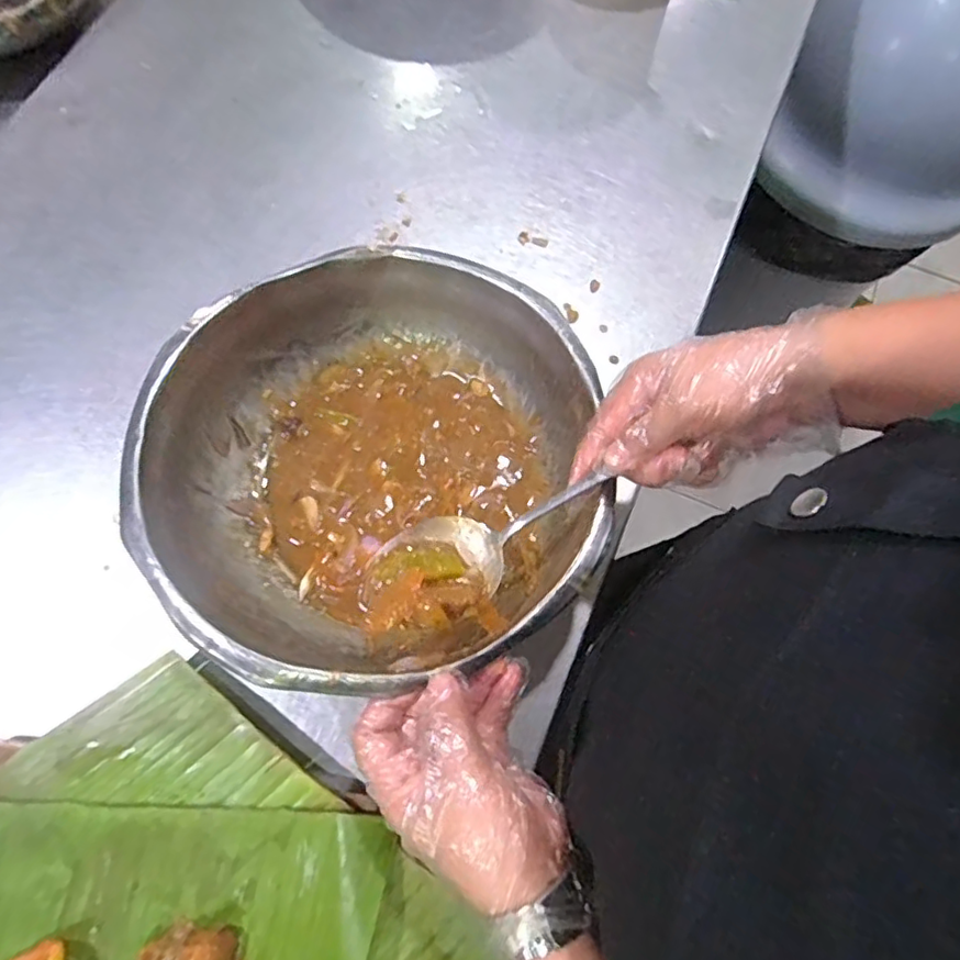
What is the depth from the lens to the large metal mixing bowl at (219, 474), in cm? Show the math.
Opposite edges: (118, 489), (613, 489)
Actual size across the view ~ 32.5 cm
Size in pixels = 613 - 118 = 495 px
Focal length ~ 650 px
Distance = focal length * actual size / size in pixels = 650 * 32.5 / 495 = 42.7 cm
